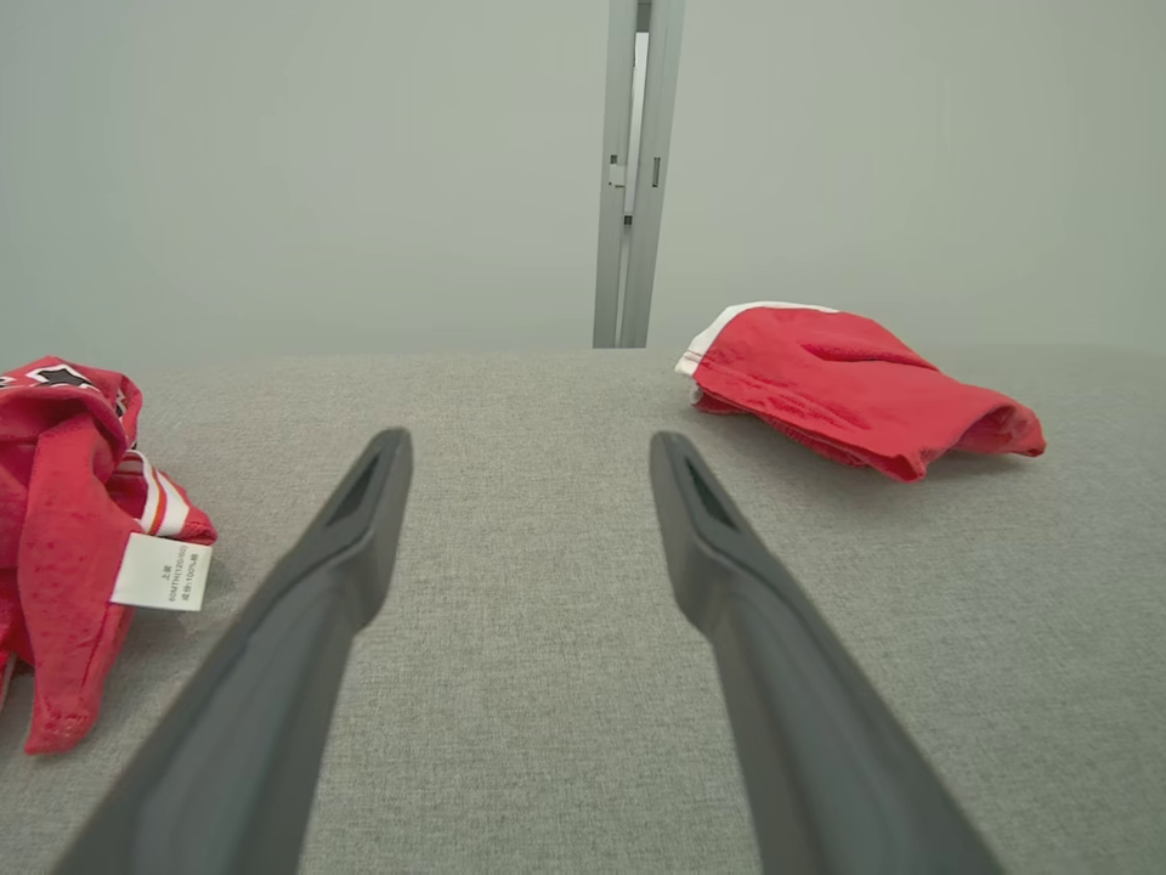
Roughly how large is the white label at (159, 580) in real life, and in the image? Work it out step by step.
True size ≈ 2.5 cm
Edge pixels: (155, 607), (167, 540)
Size in pixels = √((167 − 155)² + (607 − 540)²) = 68 px
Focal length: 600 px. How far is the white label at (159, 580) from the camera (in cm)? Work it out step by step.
Distance = focal length × true size ÷ size in pixels = 600 × 2.5 ÷ 68 = 22.1 cm
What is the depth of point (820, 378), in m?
0.323
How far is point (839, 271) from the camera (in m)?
0.808
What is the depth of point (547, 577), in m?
0.276
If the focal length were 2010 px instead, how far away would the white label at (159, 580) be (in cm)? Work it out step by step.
Distance = focal length × true size ÷ size in pixels = 2010 × 2.5 ÷ 68 = 73.9 cm
